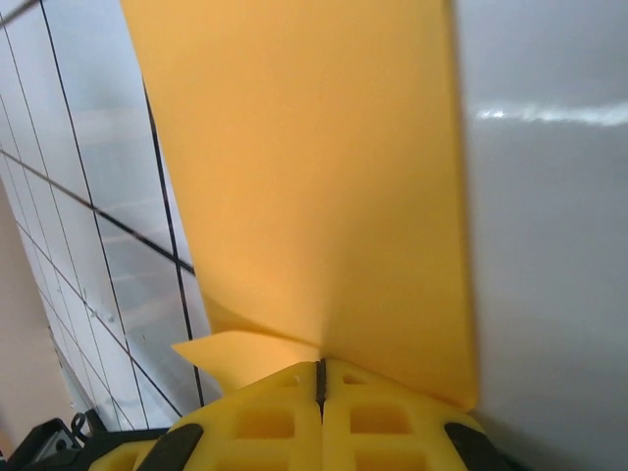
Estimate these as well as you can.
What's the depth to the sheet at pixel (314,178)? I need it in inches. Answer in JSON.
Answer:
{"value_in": 3.1}
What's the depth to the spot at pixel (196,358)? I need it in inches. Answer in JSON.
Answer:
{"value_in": 5.3}
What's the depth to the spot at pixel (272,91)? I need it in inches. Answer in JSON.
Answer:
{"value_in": 3.1}
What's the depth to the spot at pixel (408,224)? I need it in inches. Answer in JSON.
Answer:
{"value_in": 2.6}
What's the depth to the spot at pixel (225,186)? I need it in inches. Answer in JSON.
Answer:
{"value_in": 4.0}
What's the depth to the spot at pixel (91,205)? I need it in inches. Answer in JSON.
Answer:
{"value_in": 8.4}
